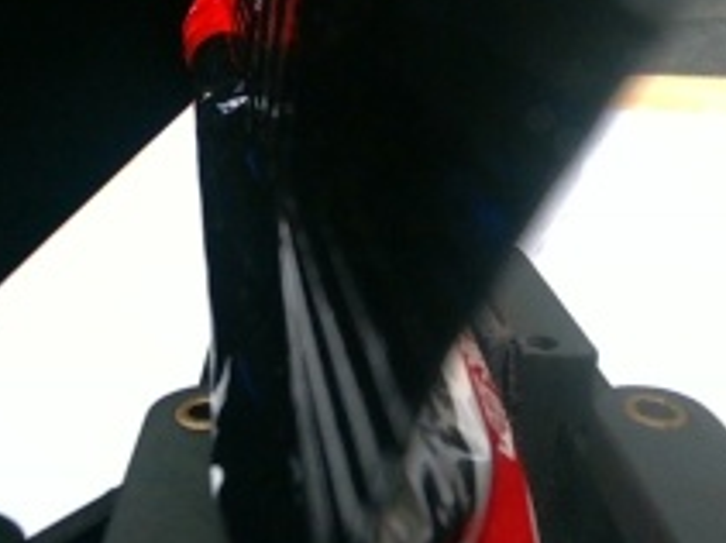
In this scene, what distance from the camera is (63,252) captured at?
22.23 inches

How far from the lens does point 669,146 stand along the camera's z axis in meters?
0.420

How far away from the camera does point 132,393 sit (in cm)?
43.2

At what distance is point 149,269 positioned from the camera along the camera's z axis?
0.510m

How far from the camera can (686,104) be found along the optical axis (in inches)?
17.59

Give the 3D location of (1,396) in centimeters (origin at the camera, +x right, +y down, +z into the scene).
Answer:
(-23.3, 8.1, 47.0)

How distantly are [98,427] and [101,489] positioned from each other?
1.67 inches

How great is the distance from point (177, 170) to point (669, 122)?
35.9cm

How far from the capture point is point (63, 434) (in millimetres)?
427

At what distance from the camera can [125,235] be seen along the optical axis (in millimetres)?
551

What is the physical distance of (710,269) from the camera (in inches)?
14.03

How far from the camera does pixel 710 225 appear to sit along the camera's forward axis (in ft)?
1.228

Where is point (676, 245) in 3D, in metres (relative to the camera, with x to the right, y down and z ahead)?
(0.152, -0.013, 0.373)

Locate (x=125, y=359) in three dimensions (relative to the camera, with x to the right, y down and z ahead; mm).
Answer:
(-146, 54, 454)

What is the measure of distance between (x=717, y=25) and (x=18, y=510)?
1610 mm
